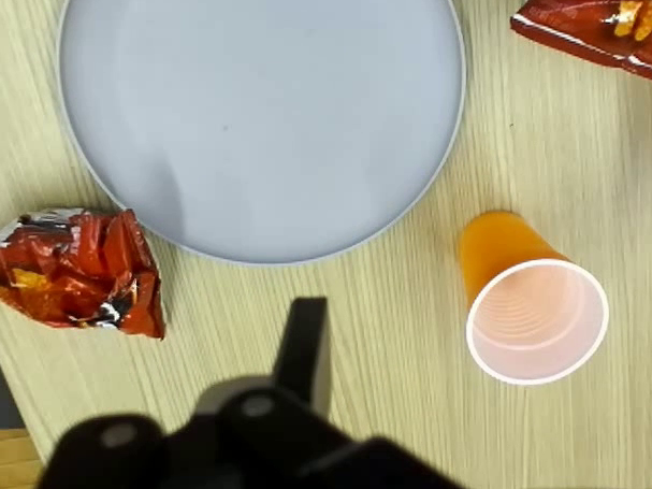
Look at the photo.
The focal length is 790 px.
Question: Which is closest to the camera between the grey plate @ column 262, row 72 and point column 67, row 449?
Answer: point column 67, row 449

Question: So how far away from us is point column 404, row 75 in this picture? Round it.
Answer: 54 cm

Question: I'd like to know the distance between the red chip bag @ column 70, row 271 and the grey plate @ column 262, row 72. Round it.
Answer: 18 cm

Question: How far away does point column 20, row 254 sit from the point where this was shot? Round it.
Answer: 53 cm

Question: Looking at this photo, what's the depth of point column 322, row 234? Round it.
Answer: 58 cm

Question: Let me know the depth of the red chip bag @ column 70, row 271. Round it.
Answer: 53 cm

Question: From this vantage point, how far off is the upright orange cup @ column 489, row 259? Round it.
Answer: 51 cm

